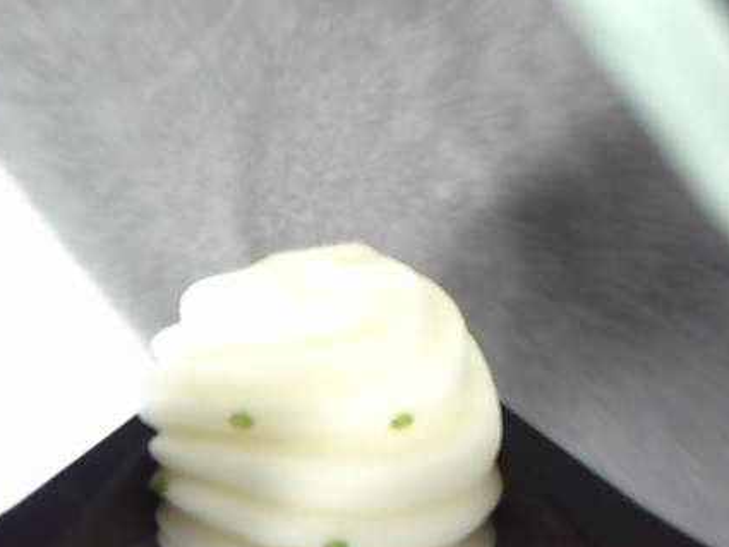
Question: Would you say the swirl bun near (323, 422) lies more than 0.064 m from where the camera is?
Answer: yes

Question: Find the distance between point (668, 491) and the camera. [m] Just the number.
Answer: 0.235

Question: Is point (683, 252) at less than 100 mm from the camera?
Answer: no

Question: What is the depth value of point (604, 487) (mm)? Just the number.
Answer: 93

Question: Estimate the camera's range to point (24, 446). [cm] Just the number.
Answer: 23.3

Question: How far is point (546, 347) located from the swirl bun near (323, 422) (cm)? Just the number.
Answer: 15.3

